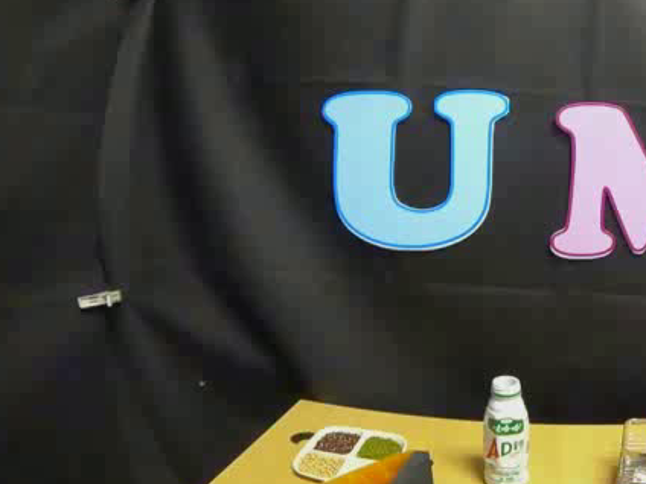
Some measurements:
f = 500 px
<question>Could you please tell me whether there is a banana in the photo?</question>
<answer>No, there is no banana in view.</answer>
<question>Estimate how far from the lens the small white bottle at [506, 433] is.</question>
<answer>That's 56.7 centimeters.</answer>
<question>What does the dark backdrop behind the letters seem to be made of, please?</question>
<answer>It seems to be made of black fabric.</answer>
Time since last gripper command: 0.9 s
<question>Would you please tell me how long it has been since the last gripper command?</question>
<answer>0.9 s</answer>
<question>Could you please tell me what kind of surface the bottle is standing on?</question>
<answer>A yellowish-tan tabletop</answer>
